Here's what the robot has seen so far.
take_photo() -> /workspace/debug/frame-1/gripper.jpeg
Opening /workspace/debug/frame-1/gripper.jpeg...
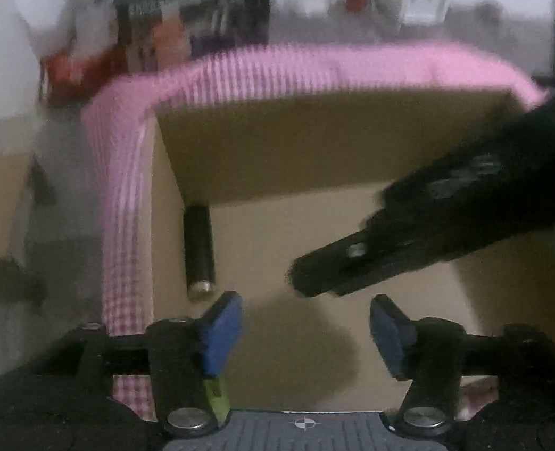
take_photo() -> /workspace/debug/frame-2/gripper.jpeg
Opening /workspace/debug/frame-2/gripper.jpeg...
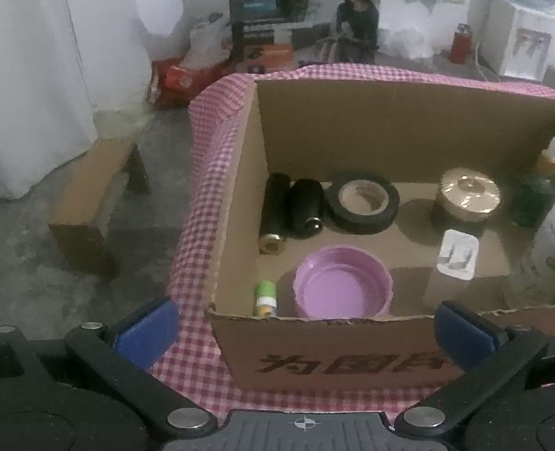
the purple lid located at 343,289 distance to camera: 29 centimeters.
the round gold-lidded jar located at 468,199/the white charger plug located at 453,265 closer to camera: The white charger plug.
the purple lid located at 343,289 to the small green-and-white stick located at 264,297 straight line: 6 centimeters.
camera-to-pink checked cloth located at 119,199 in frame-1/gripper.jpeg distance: 34 centimeters.
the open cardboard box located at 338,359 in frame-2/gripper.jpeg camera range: 20 centimeters.
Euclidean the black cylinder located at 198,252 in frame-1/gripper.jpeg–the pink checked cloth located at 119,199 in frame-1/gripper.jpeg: 10 centimeters.
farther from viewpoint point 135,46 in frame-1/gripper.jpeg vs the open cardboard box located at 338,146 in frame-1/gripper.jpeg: Point 135,46 in frame-1/gripper.jpeg.
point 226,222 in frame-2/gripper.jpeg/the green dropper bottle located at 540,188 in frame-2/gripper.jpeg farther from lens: The green dropper bottle located at 540,188 in frame-2/gripper.jpeg.
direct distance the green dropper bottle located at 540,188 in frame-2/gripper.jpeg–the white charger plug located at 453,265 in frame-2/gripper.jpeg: 13 centimeters.
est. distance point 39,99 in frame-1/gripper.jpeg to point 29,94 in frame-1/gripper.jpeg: 5 centimeters.
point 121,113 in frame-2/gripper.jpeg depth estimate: 130 centimeters.
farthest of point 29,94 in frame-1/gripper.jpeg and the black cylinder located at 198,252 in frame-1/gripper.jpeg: Point 29,94 in frame-1/gripper.jpeg.
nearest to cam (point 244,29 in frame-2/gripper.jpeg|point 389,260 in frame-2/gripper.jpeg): Point 389,260 in frame-2/gripper.jpeg.
